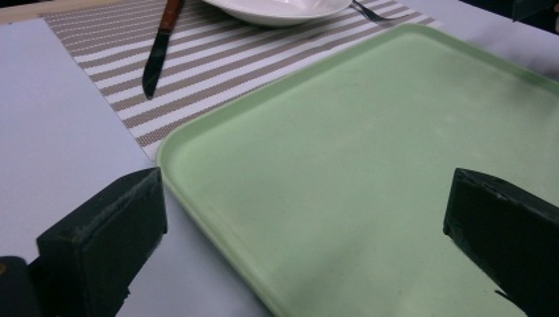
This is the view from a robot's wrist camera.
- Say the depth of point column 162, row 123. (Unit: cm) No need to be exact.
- 21 centimetres or so.
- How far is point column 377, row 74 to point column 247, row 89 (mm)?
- Around 136 millimetres.
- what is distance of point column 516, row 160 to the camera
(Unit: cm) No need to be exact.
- About 23 centimetres.
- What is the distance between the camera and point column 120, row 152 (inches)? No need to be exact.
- The camera is 8 inches from point column 120, row 152.
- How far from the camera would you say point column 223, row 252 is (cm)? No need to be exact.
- It's about 14 centimetres away.
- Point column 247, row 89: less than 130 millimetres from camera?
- No
